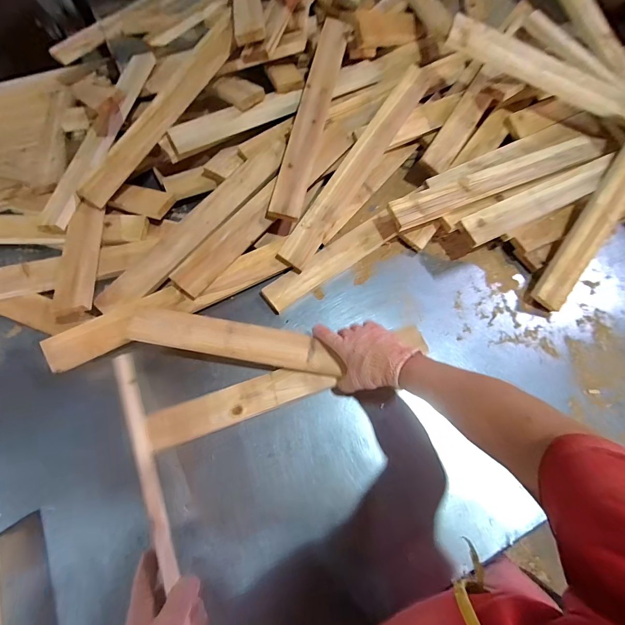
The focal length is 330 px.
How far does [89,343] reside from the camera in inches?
22.18

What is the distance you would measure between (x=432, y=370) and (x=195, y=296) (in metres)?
0.428

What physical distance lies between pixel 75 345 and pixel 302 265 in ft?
1.371

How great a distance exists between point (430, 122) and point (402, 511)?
0.796 m

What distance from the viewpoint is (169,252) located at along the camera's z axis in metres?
0.642

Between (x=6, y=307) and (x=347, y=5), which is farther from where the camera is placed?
(x=347, y=5)

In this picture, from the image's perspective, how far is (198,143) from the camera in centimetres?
68.7

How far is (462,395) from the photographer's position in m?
0.392

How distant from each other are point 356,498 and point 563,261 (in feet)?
2.007

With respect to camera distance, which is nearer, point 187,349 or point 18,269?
point 187,349

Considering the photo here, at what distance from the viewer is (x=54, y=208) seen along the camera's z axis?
66.7cm

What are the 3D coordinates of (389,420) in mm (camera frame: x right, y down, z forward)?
(134, 186, 579)

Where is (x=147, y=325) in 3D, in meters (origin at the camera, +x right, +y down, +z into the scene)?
(-0.282, 0.022, 0.572)

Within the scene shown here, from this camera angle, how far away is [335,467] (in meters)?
0.552

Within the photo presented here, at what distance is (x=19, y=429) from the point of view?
57.0 centimetres

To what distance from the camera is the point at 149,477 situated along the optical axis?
0.468 meters

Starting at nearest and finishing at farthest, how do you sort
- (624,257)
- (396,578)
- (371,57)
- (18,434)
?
(396,578)
(18,434)
(624,257)
(371,57)

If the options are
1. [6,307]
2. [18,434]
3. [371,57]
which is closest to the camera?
[18,434]

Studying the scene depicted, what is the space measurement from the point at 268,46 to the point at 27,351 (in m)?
0.764

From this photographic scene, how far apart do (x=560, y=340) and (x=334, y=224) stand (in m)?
0.505

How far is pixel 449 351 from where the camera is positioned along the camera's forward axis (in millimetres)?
635

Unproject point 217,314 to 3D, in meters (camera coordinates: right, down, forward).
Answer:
(-0.182, 0.003, 0.641)
